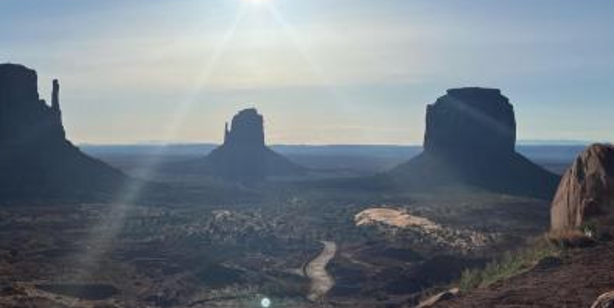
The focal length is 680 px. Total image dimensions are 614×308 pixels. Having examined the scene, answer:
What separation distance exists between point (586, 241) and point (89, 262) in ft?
114

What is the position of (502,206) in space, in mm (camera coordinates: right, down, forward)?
(21390, 5738, 76691)

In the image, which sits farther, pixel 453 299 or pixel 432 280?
pixel 432 280

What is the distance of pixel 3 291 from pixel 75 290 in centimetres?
327

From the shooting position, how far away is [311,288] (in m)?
34.0

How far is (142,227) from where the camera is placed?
212 ft

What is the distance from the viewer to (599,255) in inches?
593

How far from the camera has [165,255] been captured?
156ft

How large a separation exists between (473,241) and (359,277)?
15059 millimetres

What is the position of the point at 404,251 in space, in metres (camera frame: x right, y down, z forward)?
(6.62, 6.62, 46.99)

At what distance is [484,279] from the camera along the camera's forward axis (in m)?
16.8

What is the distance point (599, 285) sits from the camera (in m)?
12.6

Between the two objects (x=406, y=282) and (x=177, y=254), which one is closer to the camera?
(x=406, y=282)

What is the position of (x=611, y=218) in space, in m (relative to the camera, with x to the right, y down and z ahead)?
(7.94, 1.70, 18.51)

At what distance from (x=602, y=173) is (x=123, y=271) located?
28.4m

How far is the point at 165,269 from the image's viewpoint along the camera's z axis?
41636mm

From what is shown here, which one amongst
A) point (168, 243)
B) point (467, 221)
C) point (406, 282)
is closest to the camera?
point (406, 282)

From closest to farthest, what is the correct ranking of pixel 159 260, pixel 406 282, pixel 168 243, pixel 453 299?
pixel 453 299
pixel 406 282
pixel 159 260
pixel 168 243

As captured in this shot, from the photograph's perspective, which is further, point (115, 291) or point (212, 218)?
point (212, 218)

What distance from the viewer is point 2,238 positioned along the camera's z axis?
55.2 m

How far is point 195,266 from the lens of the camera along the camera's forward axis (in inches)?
1681

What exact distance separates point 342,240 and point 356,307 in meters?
34.1

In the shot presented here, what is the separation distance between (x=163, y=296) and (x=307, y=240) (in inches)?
1036
